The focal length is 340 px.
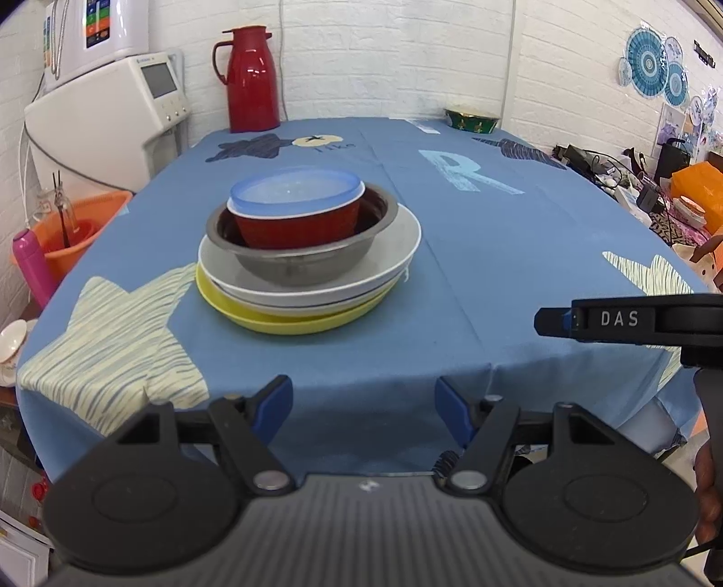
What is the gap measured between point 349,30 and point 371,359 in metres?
0.91

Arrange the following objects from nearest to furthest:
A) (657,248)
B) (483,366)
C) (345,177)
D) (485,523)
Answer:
1. (485,523)
2. (483,366)
3. (345,177)
4. (657,248)

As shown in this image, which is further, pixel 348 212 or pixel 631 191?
pixel 631 191

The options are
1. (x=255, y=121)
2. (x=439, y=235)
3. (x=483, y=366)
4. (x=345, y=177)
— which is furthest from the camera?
(x=255, y=121)

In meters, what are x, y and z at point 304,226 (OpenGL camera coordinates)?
(-0.045, 0.048, -0.213)

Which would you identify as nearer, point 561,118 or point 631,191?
point 631,191

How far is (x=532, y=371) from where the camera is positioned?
8.88 inches

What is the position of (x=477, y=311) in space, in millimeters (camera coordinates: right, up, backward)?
(83, -9, -259)

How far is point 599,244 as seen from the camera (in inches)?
14.41

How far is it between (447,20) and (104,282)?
1.01 m

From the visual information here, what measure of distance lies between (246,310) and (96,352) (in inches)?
5.62

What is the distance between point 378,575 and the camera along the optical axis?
0.04 m

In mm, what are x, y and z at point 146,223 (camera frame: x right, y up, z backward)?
(-303, 103, -365)

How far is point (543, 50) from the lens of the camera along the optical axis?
2.472 ft

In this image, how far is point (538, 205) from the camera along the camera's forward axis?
43.4 centimetres

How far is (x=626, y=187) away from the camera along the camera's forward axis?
848mm

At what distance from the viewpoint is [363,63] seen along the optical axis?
76.6 centimetres

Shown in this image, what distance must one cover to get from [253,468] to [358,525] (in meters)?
0.03

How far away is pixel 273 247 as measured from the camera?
221 mm

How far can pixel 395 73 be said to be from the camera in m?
0.80

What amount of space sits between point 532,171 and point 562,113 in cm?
63.7

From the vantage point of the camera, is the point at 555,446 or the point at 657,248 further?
the point at 657,248

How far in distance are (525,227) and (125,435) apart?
1.374 ft
